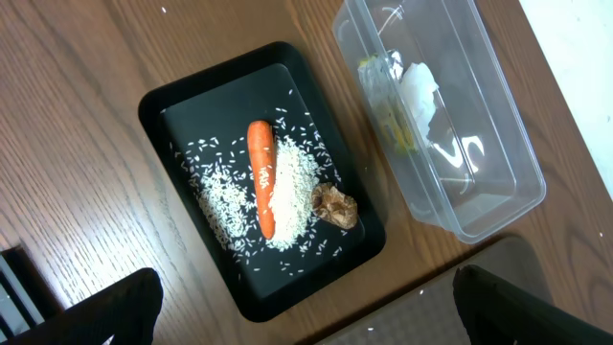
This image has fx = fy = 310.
<question>Estimate the camera's range to the black tray at x=203, y=106.</question>
<answer>Approx. 14.3 inches</answer>
<question>What is the projected distance from the fingertips to the carrot at x=261, y=142 along the approach direction?</question>
<answer>Approx. 10.3 inches</answer>
<question>Estimate how far the carrot at x=261, y=142 sits to the left or right of the gripper tips.</question>
<answer>2.1 inches to the left</answer>
